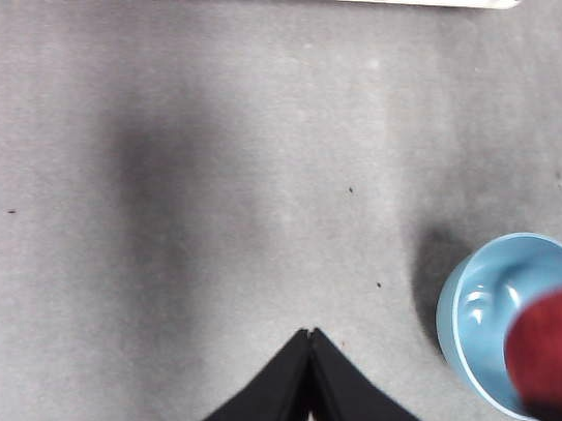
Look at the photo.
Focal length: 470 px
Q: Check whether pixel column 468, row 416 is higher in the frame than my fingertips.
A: No.
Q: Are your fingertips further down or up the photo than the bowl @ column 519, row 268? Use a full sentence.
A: The fingertips are further down in the photo.
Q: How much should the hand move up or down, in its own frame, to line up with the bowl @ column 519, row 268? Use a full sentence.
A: The up/down move of the end effector in its own frame that lines it up with the bowl @ column 519, row 268 is 2.5 inches down.
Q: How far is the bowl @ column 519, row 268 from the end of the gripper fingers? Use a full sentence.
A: The distance separating the bowl from the fingertips is 10.8 inches.
